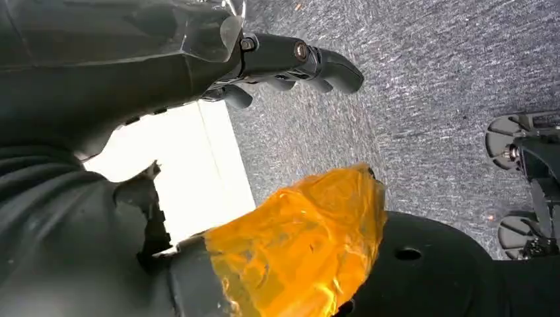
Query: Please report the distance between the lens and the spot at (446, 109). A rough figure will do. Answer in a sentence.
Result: From the viewpoint of this photo, the spot at (446, 109) is 44 centimeters away.
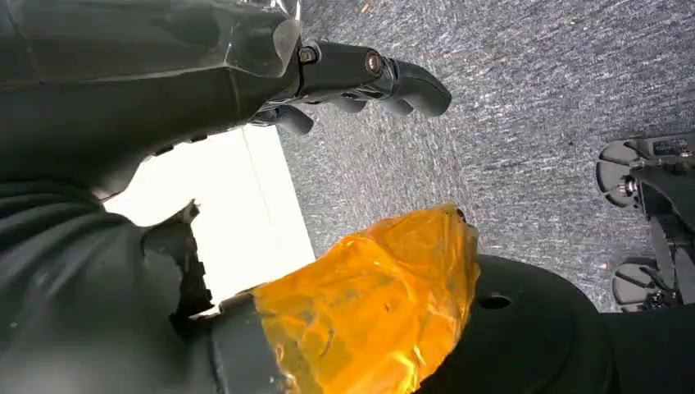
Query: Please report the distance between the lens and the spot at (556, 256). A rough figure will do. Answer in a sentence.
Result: From the viewpoint of this photo, the spot at (556, 256) is 49 centimeters away.
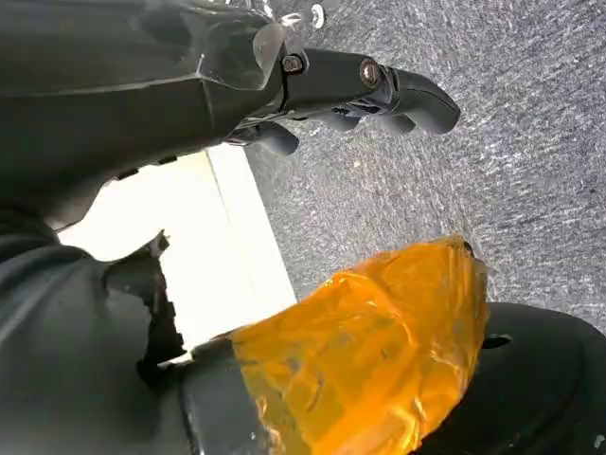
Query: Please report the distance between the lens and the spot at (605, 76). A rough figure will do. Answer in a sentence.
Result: From the viewpoint of this photo, the spot at (605, 76) is 37 centimeters away.
